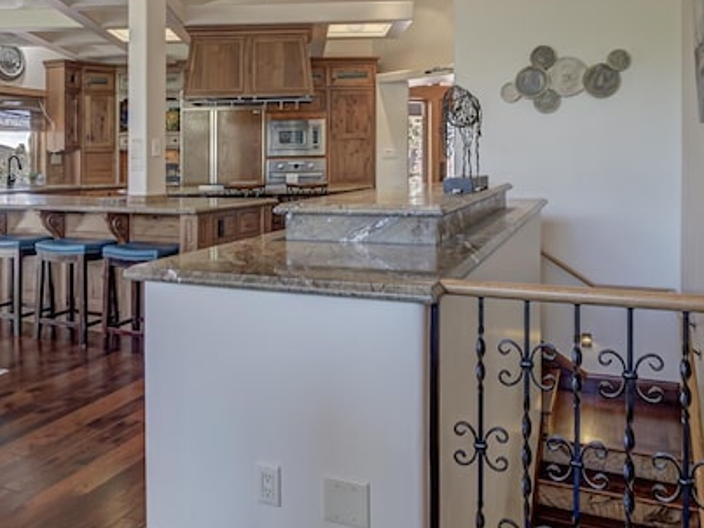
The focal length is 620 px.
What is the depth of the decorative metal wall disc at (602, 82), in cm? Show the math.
Opposite edges: (582, 80), (621, 80)
True size ~ 29.1 cm
Size in pixels = 621 - 582 = 39 px
Distance from the camera = focal length * true size / size in pixels = 620 * 29.1 / 39 = 462.6 cm
